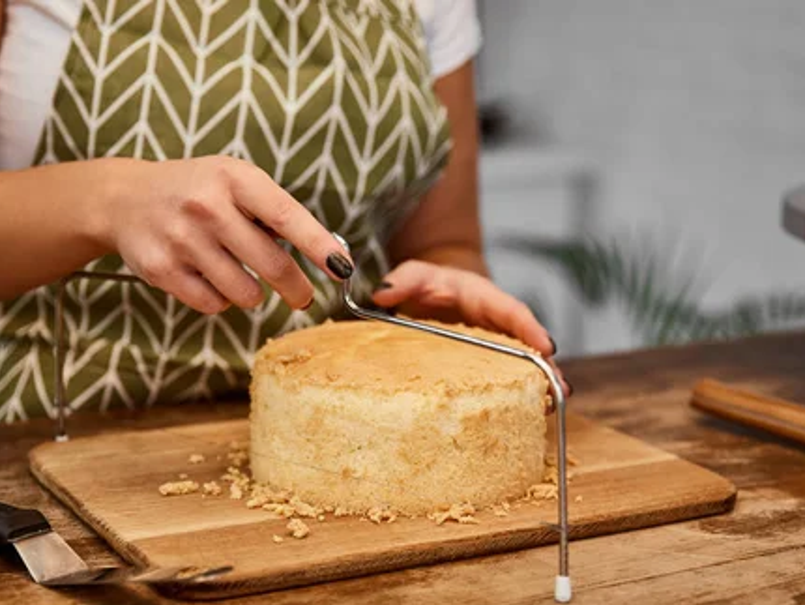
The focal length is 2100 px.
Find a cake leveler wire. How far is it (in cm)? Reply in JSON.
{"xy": [373, 315], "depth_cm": 116.0}
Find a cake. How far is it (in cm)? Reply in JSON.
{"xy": [395, 418], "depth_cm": 120.4}
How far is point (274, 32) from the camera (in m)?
1.460
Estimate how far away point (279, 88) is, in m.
1.450
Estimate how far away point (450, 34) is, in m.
1.614
